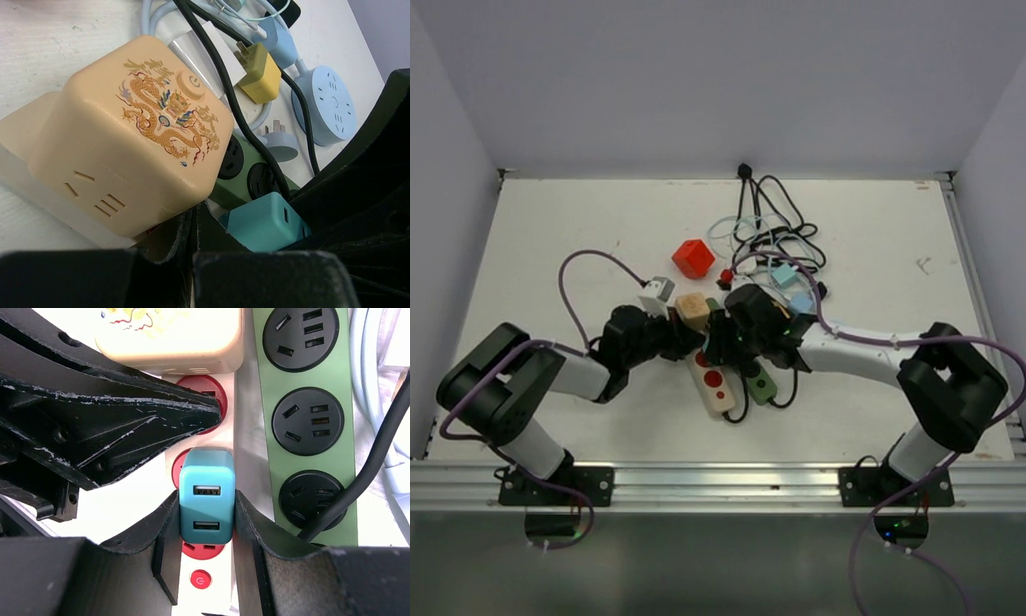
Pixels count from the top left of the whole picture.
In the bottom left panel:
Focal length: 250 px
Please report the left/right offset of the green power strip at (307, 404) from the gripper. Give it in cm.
5.4 to the right

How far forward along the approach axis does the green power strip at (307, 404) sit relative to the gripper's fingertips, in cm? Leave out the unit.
3.0

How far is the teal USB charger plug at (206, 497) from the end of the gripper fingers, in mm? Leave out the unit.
30

